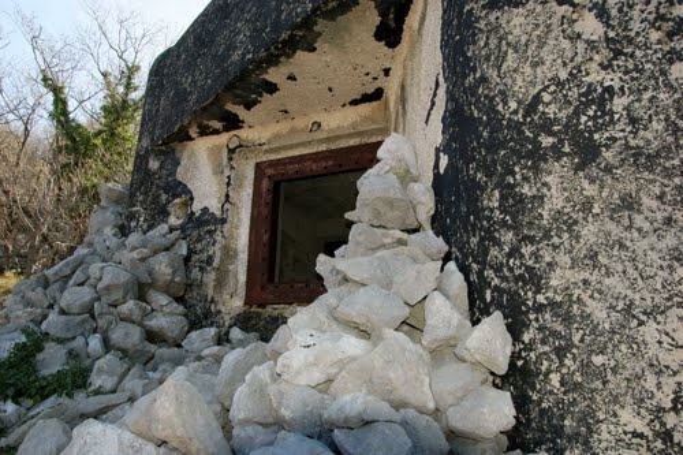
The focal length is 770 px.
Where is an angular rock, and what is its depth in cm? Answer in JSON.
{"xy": [389, 376], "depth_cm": 212.3}
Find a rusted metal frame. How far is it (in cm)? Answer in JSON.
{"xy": [269, 215], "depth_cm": 383.2}
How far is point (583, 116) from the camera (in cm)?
217.5
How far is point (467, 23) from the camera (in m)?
2.43
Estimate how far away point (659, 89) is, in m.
2.12
